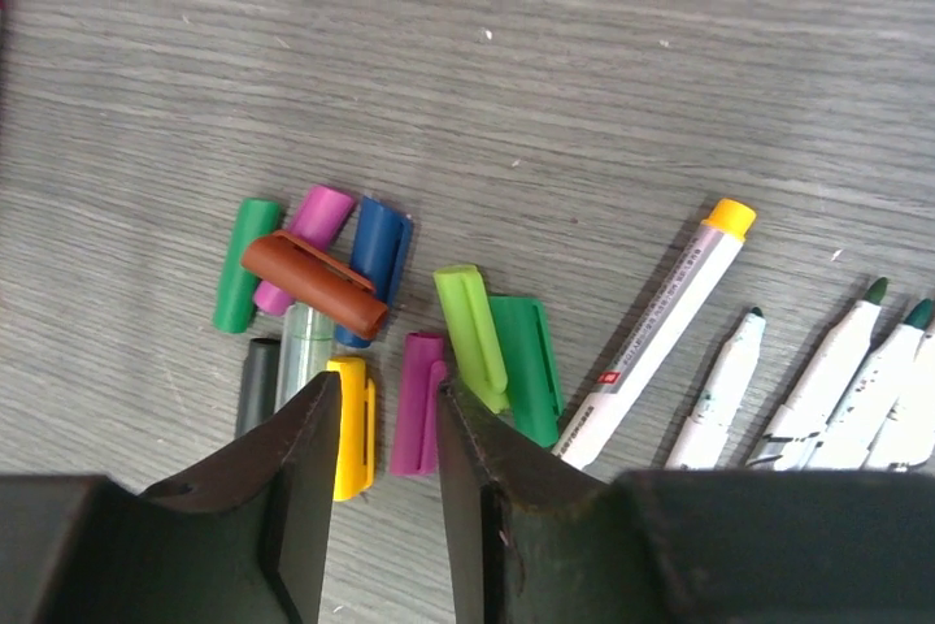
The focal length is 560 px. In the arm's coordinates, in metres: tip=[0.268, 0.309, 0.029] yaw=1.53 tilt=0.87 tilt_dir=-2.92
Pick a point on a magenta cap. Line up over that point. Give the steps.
Magenta cap: at (423, 354)
Going straight down, the gripper lands at: (396, 381)
Gap right in the picture ~ 0.010 m
Gap up in the picture ~ 0.007 m
Picture right, in the arm's axes = (cos(yaw), sin(yaw)) = (cos(1.53), sin(1.53)) = (0.041, 0.999)
Picture up, in the arm's axes = (-sin(yaw), cos(yaw)) = (-0.999, 0.041)
Move = gap right * picture right + gap up * picture up = 0.010 * (0.041, 0.999) + 0.007 * (-0.999, 0.041) = (-0.007, 0.010) m
Goal = tip + move = (0.268, 0.309) + (-0.007, 0.010) = (0.261, 0.319) m
Distance to move = sqrt((-0.007)**2 + 0.010**2) = 0.012 m
Lined up already (within 0.02 m)? 0.012 < 0.02, so yes
